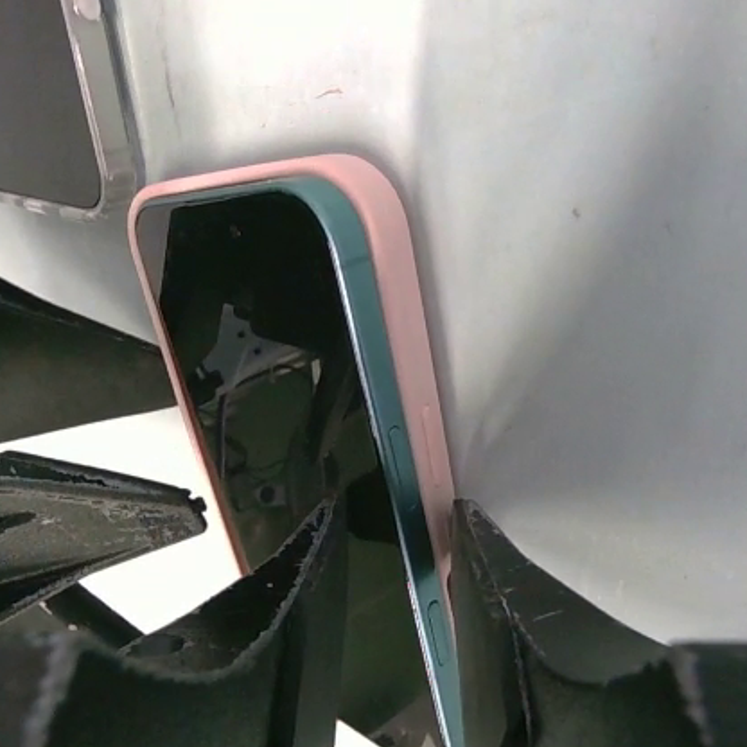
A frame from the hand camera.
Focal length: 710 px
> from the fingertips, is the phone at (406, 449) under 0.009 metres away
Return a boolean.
false
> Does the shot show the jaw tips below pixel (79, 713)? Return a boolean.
false
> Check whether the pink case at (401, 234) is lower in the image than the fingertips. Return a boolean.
false
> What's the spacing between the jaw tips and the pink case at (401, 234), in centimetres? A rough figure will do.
roughly 6 centimetres
